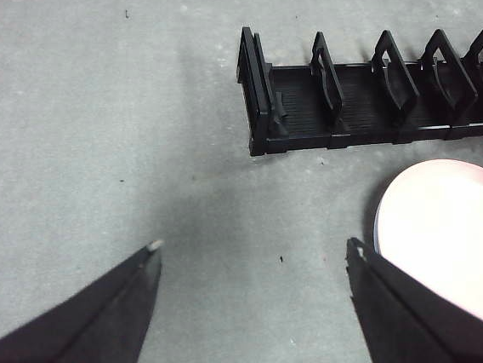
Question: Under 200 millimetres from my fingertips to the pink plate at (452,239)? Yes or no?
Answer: no

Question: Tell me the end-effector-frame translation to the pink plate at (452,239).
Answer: right 204 millimetres, then down 148 millimetres, then forward 242 millimetres

